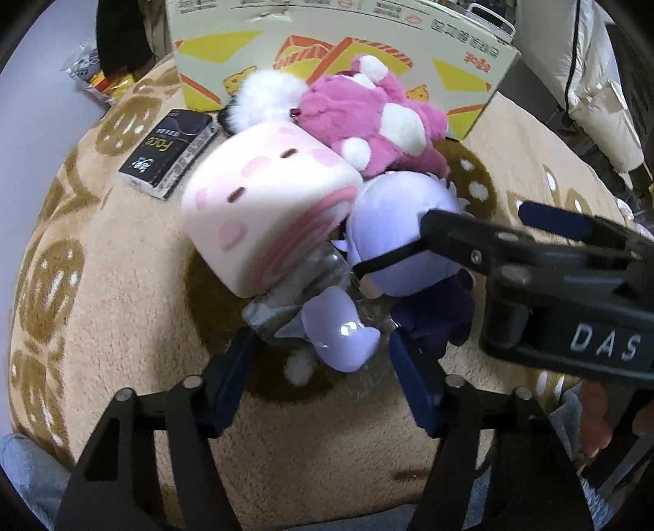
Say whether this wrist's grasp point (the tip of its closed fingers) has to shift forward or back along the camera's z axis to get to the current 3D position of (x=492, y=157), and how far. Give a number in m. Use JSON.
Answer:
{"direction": "forward", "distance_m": 0.062}

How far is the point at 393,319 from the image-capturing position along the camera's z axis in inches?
4.87

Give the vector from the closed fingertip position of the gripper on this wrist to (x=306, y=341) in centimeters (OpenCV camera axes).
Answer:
(-0.9, 0.3, -0.6)

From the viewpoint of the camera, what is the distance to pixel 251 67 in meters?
0.126

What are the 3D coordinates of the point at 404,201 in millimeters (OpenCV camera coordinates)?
(37, -30, 109)

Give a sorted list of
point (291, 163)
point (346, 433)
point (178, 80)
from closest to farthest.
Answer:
point (291, 163), point (346, 433), point (178, 80)

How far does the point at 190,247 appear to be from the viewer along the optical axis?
129mm

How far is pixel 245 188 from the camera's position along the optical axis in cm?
8.4

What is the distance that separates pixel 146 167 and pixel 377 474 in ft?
0.742

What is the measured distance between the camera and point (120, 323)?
4.30 inches

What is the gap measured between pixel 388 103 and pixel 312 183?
8.4cm

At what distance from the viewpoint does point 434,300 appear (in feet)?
0.369

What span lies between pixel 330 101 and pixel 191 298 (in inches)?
4.84

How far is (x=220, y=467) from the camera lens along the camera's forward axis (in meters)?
0.093

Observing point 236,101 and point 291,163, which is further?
point 236,101

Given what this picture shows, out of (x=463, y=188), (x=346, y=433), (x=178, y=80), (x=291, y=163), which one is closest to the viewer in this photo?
(x=291, y=163)

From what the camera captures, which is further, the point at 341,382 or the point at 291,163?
the point at 341,382

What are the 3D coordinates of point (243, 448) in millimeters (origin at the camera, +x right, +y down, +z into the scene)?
(-41, 93, 100)

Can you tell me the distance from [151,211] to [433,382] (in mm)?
178

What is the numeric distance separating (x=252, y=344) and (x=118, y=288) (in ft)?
0.317

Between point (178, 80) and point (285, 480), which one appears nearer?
point (285, 480)

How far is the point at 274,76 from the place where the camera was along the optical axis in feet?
0.393

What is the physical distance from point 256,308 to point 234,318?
0.043 ft

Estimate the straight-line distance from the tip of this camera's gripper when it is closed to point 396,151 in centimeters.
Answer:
11.0

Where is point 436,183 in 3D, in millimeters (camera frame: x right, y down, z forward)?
(57, -42, 113)

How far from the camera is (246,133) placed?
0.092m

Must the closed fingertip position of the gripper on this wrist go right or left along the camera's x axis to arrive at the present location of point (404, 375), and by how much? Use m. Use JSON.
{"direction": "right", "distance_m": 0.033}
